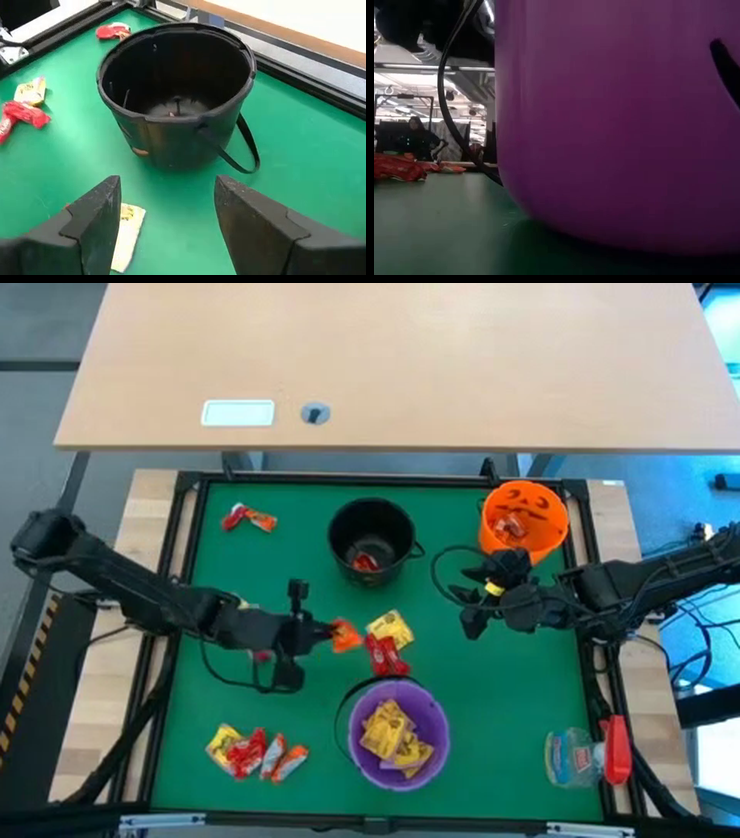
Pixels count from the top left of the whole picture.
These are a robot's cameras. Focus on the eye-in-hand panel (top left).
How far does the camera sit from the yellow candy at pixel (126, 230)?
31.8 centimeters.
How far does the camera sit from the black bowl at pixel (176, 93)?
41.8 centimeters.
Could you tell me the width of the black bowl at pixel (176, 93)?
14.6 centimeters.
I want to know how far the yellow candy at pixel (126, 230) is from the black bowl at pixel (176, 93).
22.4 centimeters.
